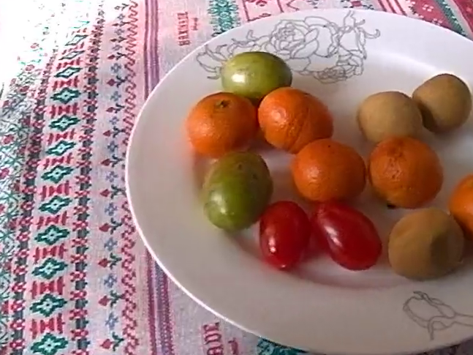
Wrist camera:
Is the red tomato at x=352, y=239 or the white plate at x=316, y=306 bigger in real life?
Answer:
white plate
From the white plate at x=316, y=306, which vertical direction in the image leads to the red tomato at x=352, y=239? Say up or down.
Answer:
up
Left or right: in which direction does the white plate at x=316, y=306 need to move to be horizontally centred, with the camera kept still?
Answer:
left
